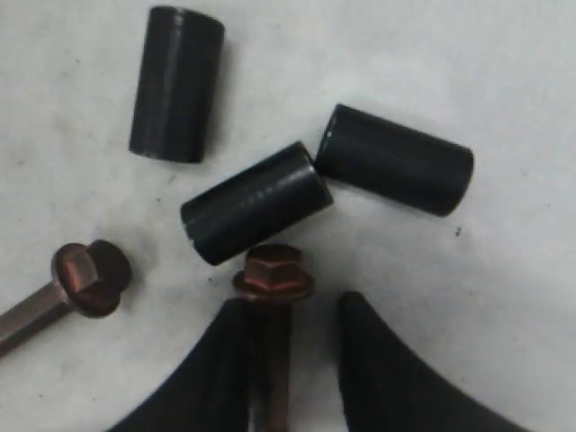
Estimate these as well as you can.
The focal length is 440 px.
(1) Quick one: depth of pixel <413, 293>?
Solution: roughly 0.123 m
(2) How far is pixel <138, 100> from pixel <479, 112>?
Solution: roughly 0.088 m
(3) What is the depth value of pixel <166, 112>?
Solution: roughly 0.108 m
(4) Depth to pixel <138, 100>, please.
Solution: roughly 0.109 m
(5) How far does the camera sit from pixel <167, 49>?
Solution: roughly 0.104 m
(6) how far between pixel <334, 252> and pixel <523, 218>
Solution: roughly 0.051 m
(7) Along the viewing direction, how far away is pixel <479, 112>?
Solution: roughly 0.118 m
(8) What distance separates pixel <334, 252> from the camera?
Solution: roughly 0.124 m
